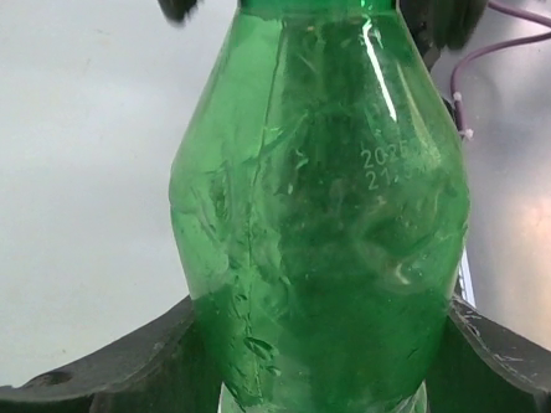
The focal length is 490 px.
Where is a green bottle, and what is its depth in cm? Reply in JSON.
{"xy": [320, 195], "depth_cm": 8.1}
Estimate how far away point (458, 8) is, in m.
0.078
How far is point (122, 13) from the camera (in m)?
0.480
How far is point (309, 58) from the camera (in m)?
0.077
